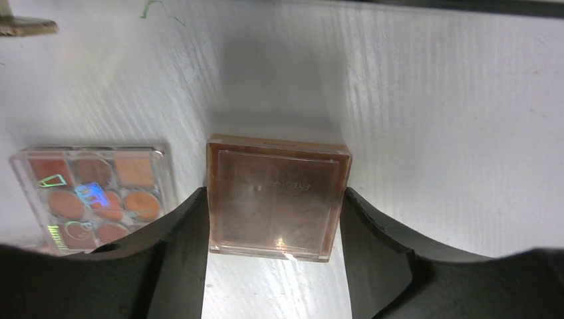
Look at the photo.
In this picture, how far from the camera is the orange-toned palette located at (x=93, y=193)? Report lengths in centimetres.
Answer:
roughly 14.8 cm
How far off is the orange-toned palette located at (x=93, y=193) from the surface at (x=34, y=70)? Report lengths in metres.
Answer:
roughly 0.062 m
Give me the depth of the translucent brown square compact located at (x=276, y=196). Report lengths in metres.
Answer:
roughly 0.144 m
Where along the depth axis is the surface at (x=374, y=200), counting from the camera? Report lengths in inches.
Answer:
roughly 6.0 in
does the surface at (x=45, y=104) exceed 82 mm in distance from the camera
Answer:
yep
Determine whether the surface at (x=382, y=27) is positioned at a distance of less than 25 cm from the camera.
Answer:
yep
